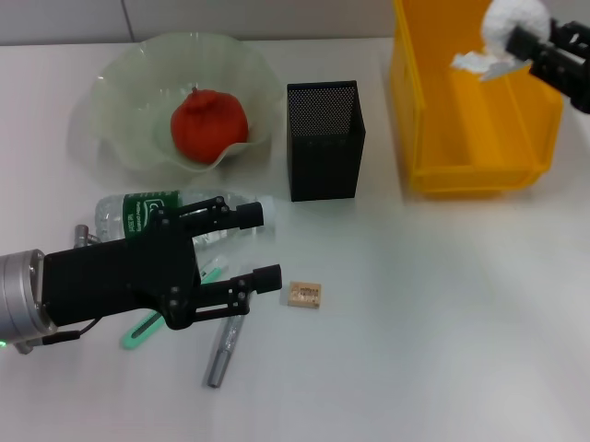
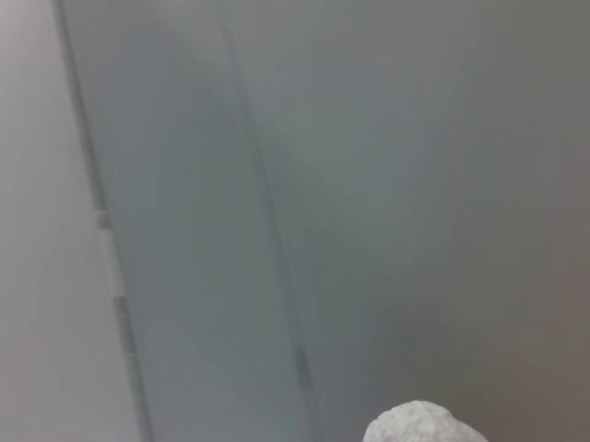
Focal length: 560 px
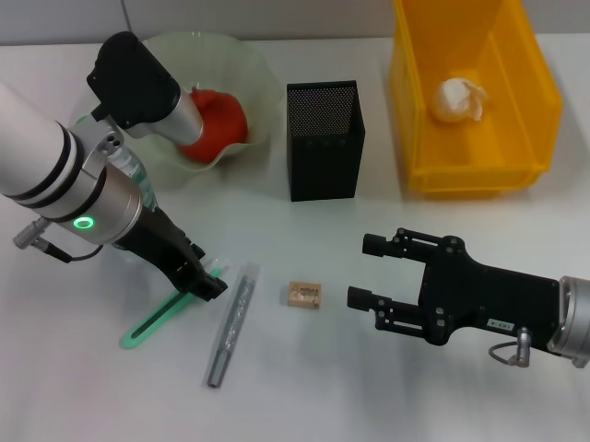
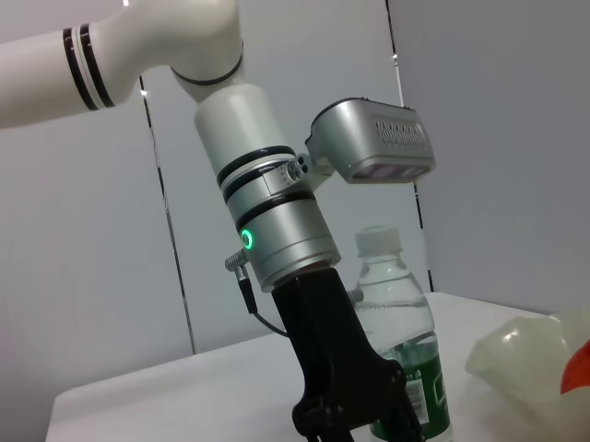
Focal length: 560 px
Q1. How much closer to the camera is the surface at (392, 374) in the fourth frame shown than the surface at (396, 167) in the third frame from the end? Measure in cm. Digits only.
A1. 20.5

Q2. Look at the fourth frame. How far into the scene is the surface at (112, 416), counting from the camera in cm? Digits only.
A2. 63.1

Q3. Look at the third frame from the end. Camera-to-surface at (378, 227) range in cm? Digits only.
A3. 56.2

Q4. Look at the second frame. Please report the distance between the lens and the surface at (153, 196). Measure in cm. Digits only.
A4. 84.0

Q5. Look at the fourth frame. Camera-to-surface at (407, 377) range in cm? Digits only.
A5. 39.0

